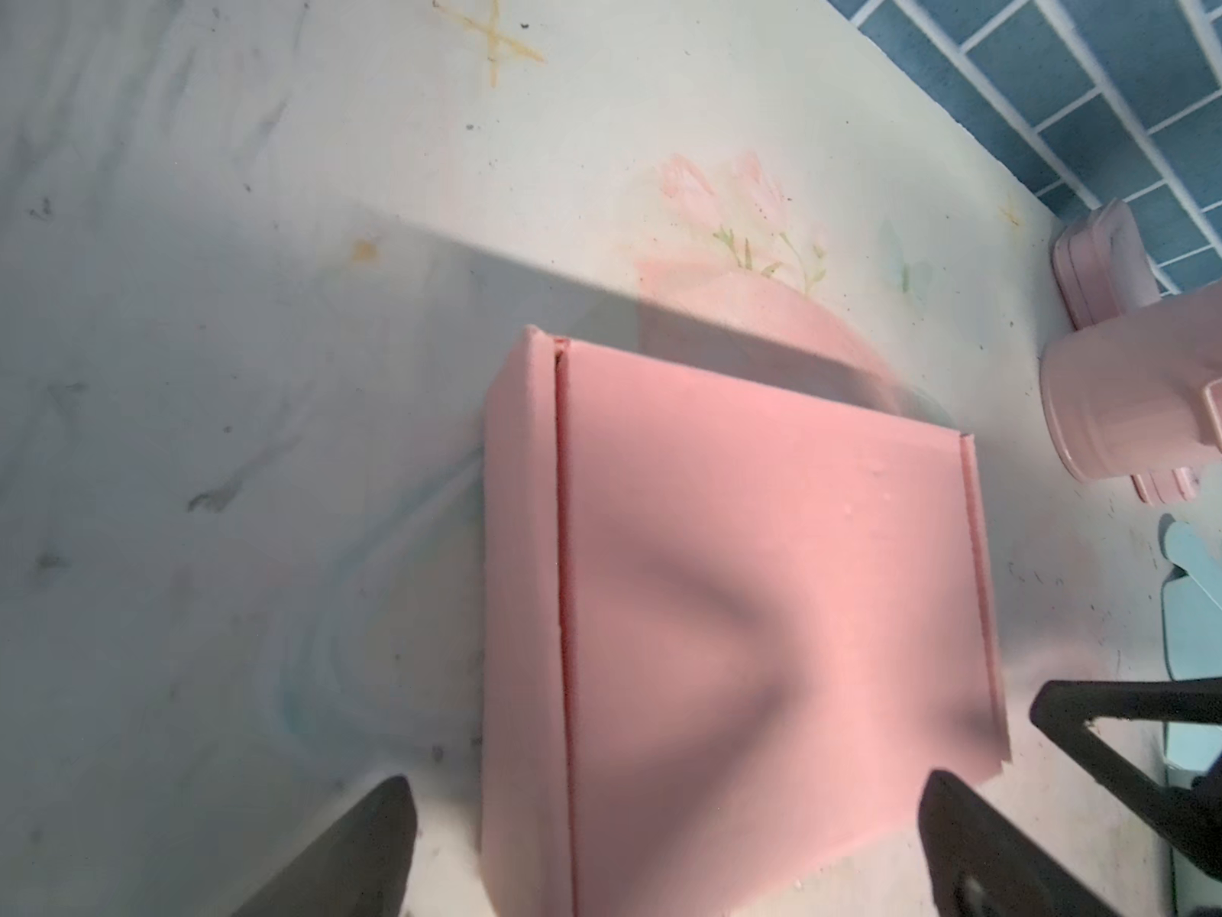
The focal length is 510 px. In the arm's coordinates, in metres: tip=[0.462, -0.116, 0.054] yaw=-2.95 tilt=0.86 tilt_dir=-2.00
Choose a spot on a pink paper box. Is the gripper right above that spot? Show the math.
Pink paper box: at (741, 647)
Where the gripper would land: (644, 791)
Offset right in the picture ≈ 0.026 m
Offset up in the picture ≈ 0.023 m
Picture right, in the arm's axes = (cos(yaw), sin(yaw)) = (cos(-2.95), sin(-2.95)) = (-0.982, -0.190)
Picture up, in the arm's axes = (-sin(yaw), cos(yaw)) = (0.190, -0.982)
Move = offset right × picture right + offset up × picture up = 0.026 × (-0.982, -0.190) + 0.023 × (0.190, -0.982) = (-0.021, -0.028) m
Goal = tip + move = (0.462, -0.116) + (-0.021, -0.028) = (0.441, -0.144) m
Length of the move = √((-0.021)² + (-0.028)²) = 0.035 m
Lined up (within 0.02 m)? 0.035 ≥ 0.02, so no
